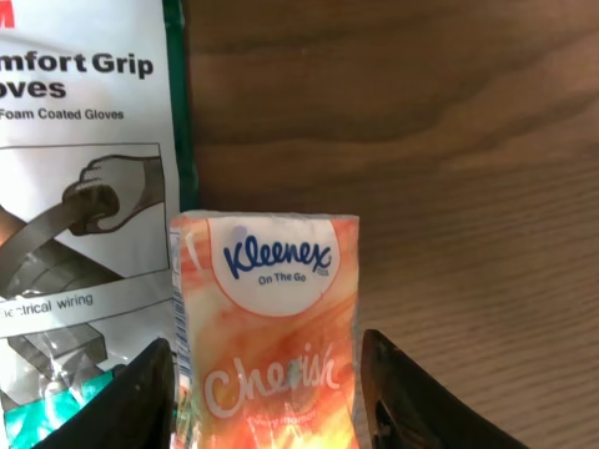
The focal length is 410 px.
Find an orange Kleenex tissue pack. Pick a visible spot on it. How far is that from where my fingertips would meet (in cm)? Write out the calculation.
Where the fingertips would meet: pixel (257, 371), depth ≈ 9.5 cm
Orange Kleenex tissue pack: pixel (266, 267), depth ≈ 10.2 cm
Forward = object depth - fingertip depth = 10.2 - 9.5 = 0.7 cm
Right of the fingertips ≈ 0.2 cm
Down from the fingertips ≈ -2.4 cm
Total distance = sqrt(forward^2 + right^2 + down^2) = sqrt(0.7^2 + 0.2^2 + (-2.4)^2) = 2.5 cm
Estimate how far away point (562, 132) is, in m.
0.160
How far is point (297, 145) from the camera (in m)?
0.137
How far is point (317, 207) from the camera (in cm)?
14.0
